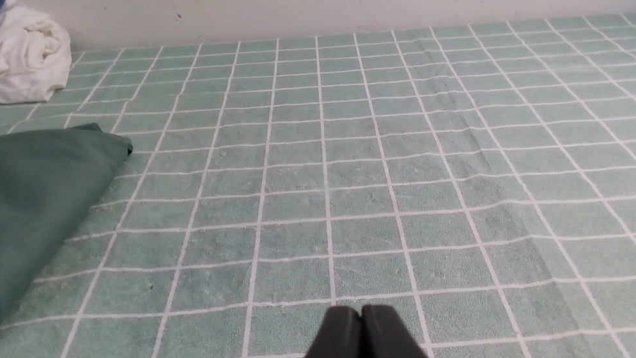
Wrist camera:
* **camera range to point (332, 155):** 485mm.
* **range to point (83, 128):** 482mm.
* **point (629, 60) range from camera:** 624mm.
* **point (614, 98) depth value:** 545mm.
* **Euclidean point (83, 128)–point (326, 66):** 283mm.
